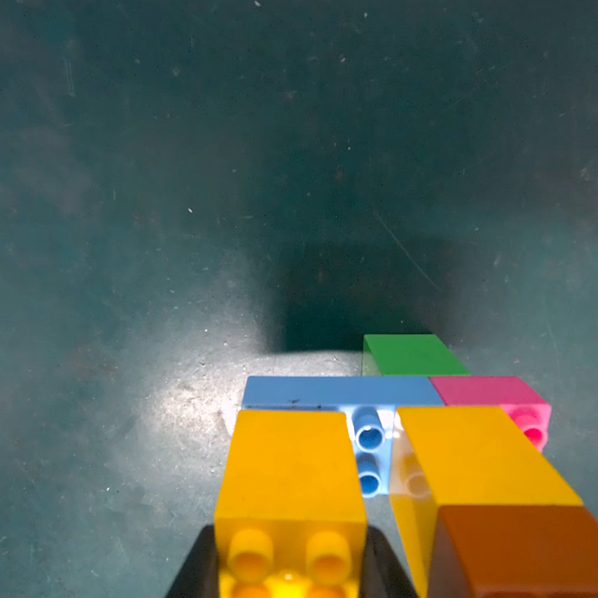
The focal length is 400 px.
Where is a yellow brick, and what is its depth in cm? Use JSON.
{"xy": [290, 516], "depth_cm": 8.1}
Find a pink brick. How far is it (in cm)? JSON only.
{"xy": [476, 391], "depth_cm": 12.5}
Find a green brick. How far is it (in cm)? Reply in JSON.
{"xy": [401, 356], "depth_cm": 15.0}
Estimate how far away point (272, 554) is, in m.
0.082
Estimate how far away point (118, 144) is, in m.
0.148
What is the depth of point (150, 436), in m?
0.185
